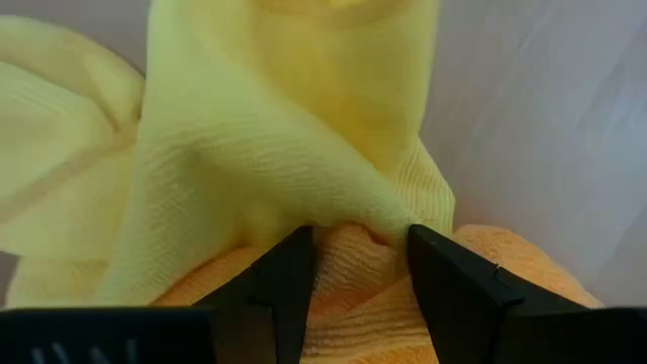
Q: How much should the hand move up or down, in its own frame, to line up with the orange towel seen at 367,329? Report lengths in mm. Roughly is fine. Tell me briefly.
A: Roughly 17 millimeters down.
Q: Estimate how far the orange towel seen at 367,329 sits to the left or right of the gripper tips. Report lengths in mm. Roughly is fine. Tell me briefly.
A: Best guess: 2 millimeters right.
